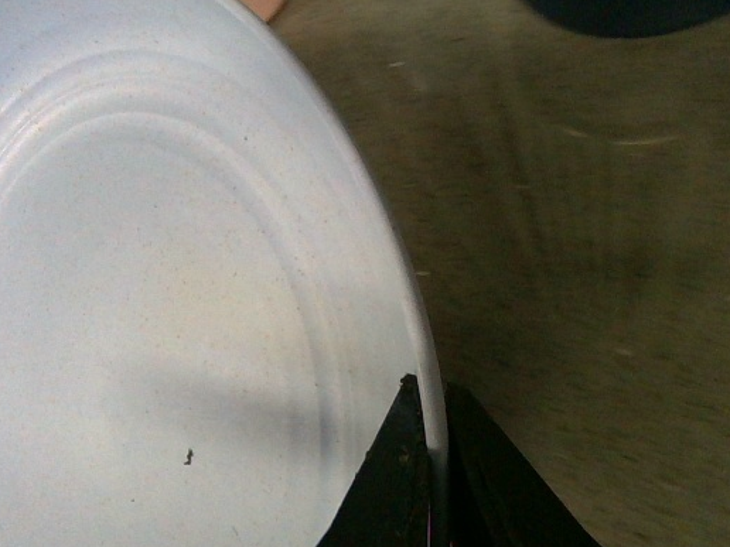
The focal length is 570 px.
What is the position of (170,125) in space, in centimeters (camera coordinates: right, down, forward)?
(-4.9, -3.7, 14.2)

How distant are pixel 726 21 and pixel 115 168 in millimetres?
282

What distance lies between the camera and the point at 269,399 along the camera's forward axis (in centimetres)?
12.8

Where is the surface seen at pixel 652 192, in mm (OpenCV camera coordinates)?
(129, -36, 249)

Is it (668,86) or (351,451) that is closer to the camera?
(351,451)

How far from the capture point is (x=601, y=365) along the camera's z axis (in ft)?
0.769

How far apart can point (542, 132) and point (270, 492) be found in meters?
0.225

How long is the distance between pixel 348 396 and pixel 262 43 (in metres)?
0.071

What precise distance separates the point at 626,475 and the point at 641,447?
0.50 inches

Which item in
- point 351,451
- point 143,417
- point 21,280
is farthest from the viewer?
point 21,280

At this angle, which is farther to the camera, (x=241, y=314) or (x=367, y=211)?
(x=241, y=314)

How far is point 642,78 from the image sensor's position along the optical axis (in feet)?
0.891

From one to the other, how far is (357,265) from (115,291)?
75 millimetres

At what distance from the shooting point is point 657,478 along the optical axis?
0.214 meters

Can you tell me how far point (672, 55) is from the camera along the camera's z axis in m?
0.270

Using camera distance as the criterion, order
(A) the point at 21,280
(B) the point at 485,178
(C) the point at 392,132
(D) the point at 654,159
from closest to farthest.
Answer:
(A) the point at 21,280 → (D) the point at 654,159 → (B) the point at 485,178 → (C) the point at 392,132

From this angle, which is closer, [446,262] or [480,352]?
[480,352]

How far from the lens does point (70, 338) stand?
16.0 cm

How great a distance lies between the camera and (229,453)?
132mm

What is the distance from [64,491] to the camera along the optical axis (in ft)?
0.523

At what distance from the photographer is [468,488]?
73 millimetres

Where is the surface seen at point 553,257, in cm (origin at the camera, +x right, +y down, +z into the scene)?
(8.6, -0.7, 25.6)

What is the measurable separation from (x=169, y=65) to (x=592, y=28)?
229 mm
